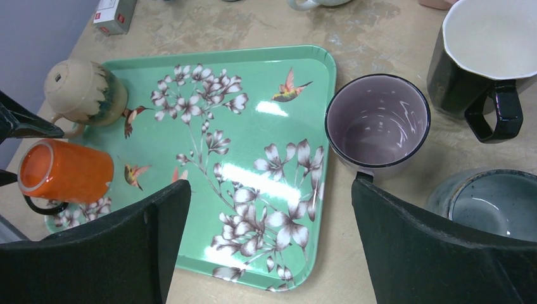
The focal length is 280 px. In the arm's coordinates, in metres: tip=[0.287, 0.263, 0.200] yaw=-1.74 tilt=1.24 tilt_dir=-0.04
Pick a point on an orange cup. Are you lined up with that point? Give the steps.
Orange cup: at (66, 170)
Spot straight below the gripper: (327, 218)
Offset right in the picture ≈ -0.344 m
Offset up in the picture ≈ 0.068 m
Picture right, in the arm's axes = (cos(yaw), sin(yaw)) = (cos(-1.74), sin(-1.74)) = (-0.168, -0.986)
Picture up, in the arm's axes = (-sin(yaw), cos(yaw)) = (0.986, -0.168)
Move = offset right × picture right + offset up × picture up = -0.344 × (-0.168, -0.986) + 0.068 × (0.986, -0.168) = (0.125, 0.328) m
New position = tip + move = (0.287, 0.263) + (0.125, 0.328) = (0.412, 0.591) m
Distance to move = √(0.125² + 0.328²) = 0.351 m
Lined up (within 0.02 m)? 0.351 ≥ 0.02, so no
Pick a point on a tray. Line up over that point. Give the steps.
Tray: at (228, 134)
Spot straight below the gripper: (327, 218)
Offset right in the picture ≈ -0.129 m
Offset up in the picture ≈ 0.118 m
Picture right, in the arm's axes = (cos(yaw), sin(yaw)) = (cos(-1.74), sin(-1.74)) = (-0.168, -0.986)
Picture up, in the arm's axes = (-sin(yaw), cos(yaw)) = (0.986, -0.168)
Move = offset right × picture right + offset up × picture up = -0.129 × (-0.168, -0.986) + 0.118 × (0.986, -0.168) = (0.138, 0.107) m
New position = tip + move = (0.287, 0.263) + (0.138, 0.107) = (0.425, 0.370) m
Distance to move = √(0.138² + 0.107²) = 0.175 m
Lined up already (within 0.02 m)? 0.175 ≥ 0.02, so no
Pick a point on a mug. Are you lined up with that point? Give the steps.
Mug: at (84, 90)
Spot straight below the gripper: (327, 218)
Offset right in the picture ≈ -0.327 m
Offset up in the picture ≈ 0.185 m
Picture right, in the arm's axes = (cos(yaw), sin(yaw)) = (cos(-1.74), sin(-1.74)) = (-0.168, -0.986)
Picture up, in the arm's axes = (-sin(yaw), cos(yaw)) = (0.986, -0.168)
Move = offset right × picture right + offset up × picture up = -0.327 × (-0.168, -0.986) + 0.185 × (0.986, -0.168) = (0.237, 0.291) m
New position = tip + move = (0.287, 0.263) + (0.237, 0.291) = (0.524, 0.554) m
Distance to move = √(0.237² + 0.291²) = 0.375 m
Lined up (within 0.02 m)? 0.375 ≥ 0.02, so no
